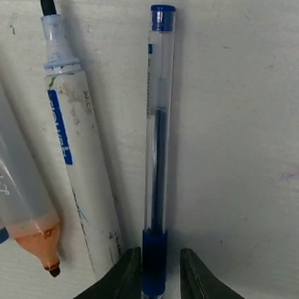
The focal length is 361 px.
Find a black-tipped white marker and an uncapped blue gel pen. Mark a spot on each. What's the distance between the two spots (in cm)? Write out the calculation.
Black-tipped white marker: pixel (80, 166), depth ≈ 13.6 cm
Uncapped blue gel pen: pixel (157, 143), depth ≈ 13.3 cm
Offset in the image plane ≈ 3.0 cm
Depth offset = 13.6 − 13.3 = 0.3 cm
Straight-line distance = √(offset in the image plane² + depth offset²) = √(3.0² + 0.3²) = 3.0 cm
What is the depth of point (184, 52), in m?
0.125
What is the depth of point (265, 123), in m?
0.128
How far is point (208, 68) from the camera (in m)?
0.125
